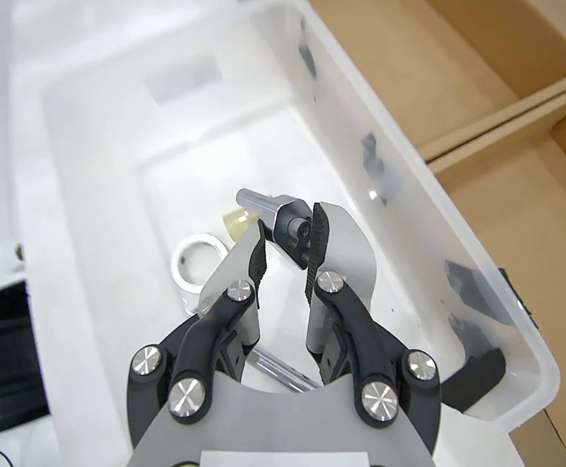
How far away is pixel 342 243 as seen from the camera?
10.3 centimetres

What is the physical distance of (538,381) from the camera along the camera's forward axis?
0.114 meters

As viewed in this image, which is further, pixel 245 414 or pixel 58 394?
pixel 58 394

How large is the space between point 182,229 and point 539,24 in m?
0.383

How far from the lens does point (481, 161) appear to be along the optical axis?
0.210 m

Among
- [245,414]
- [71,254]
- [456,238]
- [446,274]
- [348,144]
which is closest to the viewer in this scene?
[245,414]

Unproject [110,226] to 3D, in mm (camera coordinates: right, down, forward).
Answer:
(-166, -7, 260)

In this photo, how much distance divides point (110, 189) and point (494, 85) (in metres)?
0.421

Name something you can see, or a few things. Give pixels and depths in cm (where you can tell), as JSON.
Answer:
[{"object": "yellowish cap", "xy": [235, 221], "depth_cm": 24.8}, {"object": "white ring", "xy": [197, 266]}, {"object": "small metal fitting", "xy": [283, 225], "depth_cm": 12.4}, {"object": "clear bin", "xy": [337, 69]}]

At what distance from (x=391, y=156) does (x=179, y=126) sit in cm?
21.8

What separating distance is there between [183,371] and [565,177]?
1.174 ft

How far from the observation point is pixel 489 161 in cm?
22.4

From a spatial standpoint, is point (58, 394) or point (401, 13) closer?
point (58, 394)

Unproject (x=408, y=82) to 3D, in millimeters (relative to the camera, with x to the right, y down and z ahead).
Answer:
(136, -166, 268)

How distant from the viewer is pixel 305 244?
0.416 feet

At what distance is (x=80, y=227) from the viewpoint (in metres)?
0.263

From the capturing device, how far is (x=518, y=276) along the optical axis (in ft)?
0.709

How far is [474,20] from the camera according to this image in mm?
241
